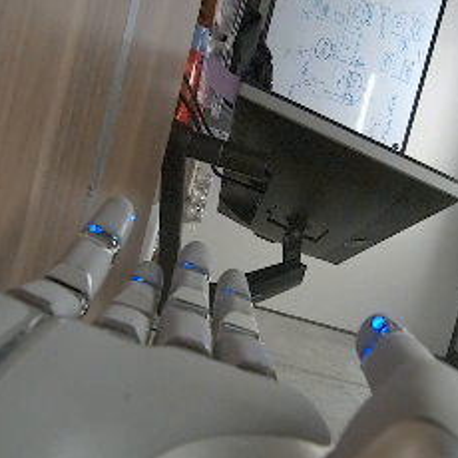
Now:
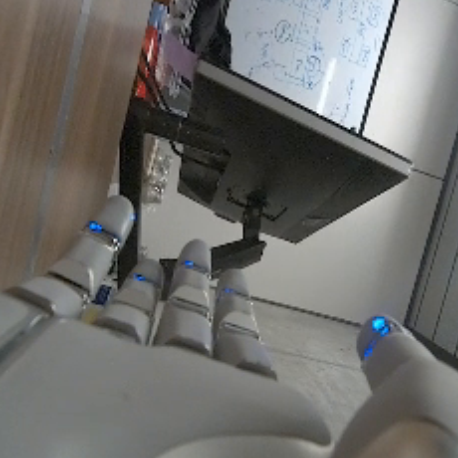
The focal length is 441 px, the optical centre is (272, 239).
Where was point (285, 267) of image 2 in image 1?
[330, 292]
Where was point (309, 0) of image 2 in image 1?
[351, 17]
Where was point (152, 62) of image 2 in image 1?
[194, 86]
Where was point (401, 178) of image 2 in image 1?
[450, 198]
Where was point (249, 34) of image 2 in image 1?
[290, 53]
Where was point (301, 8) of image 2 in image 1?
[342, 25]
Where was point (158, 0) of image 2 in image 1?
[201, 24]
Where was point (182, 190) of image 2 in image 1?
[222, 210]
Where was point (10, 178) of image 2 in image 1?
[45, 219]
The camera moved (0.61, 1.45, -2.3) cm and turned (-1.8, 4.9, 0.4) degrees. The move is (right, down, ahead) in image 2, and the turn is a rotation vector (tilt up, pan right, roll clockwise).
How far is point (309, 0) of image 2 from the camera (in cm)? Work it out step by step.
Same point in image 1: (351, 17)
Lens distortion: small, but non-square pixels can throw off triangulation
Depth by eye ~ 204.9 cm
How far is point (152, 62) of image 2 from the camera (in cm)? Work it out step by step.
Same point in image 1: (194, 86)
Lens distortion: small, but non-square pixels can throw off triangulation
Depth by eye ~ 83.0 cm
